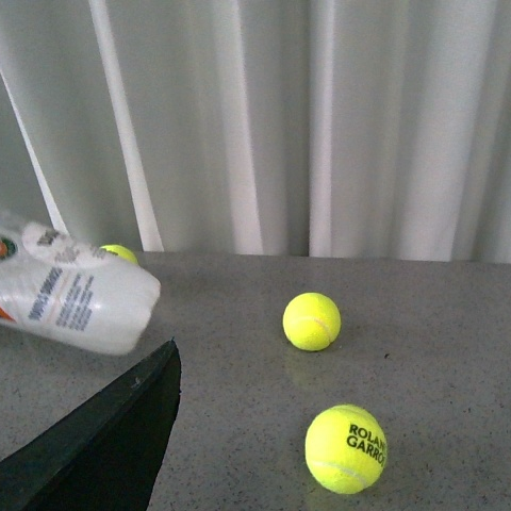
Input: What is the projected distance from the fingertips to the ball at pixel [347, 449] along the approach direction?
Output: Still 0.131 m.
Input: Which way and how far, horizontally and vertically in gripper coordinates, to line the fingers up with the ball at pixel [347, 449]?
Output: It's 0.016 m right and 0.217 m down in the gripper's frame.
